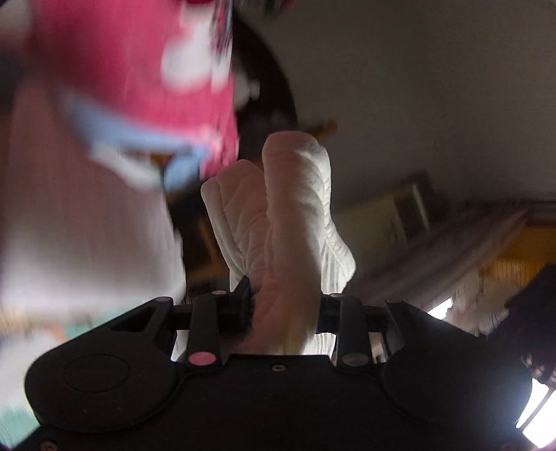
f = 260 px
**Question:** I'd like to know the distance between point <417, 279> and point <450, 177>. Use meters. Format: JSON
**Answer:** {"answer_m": 1.3}

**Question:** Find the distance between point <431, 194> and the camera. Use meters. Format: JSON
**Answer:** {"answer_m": 2.0}

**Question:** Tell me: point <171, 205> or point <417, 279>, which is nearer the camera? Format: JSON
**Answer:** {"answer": "point <171, 205>"}

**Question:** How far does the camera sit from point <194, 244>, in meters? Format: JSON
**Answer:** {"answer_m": 1.2}

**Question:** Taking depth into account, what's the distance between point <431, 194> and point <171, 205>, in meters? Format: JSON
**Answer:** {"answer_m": 2.1}

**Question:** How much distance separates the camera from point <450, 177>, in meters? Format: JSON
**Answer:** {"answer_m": 2.0}

